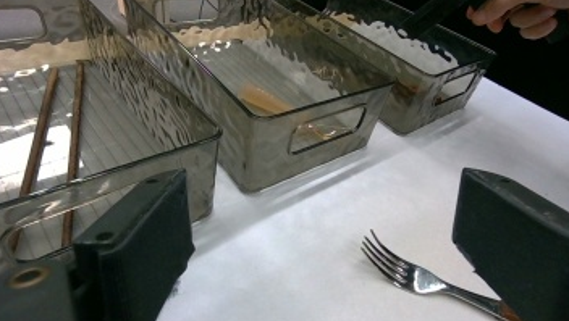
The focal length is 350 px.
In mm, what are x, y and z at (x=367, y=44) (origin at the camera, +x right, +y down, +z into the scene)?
(90, -126, 377)

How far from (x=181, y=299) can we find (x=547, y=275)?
0.632 ft

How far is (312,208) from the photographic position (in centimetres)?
28.3

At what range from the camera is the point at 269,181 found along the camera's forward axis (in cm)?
28.6

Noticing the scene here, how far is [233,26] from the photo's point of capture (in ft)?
1.57

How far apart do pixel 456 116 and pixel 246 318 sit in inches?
14.36

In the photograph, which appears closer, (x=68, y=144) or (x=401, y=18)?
(x=68, y=144)

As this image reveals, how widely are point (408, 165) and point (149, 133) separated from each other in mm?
247

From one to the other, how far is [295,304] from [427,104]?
255 mm

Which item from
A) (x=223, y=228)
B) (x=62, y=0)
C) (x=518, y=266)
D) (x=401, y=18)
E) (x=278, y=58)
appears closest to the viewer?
(x=518, y=266)

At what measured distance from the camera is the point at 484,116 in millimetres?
449

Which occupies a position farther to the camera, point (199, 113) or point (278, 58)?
point (278, 58)

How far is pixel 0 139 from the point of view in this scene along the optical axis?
280 mm

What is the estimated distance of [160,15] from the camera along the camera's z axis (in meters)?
0.41

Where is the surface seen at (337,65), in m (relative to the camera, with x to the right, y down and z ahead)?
(0.055, -0.099, 0.363)

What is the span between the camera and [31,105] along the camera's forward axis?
12.46 inches

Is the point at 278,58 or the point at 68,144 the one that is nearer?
the point at 68,144

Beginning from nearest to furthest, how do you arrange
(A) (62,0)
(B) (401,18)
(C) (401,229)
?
(C) (401,229) → (A) (62,0) → (B) (401,18)

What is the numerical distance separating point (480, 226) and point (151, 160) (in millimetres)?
157

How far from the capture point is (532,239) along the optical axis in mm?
72

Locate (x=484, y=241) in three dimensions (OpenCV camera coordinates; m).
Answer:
(0.051, 0.021, 0.087)

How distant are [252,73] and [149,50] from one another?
123mm

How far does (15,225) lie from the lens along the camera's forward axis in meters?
0.16
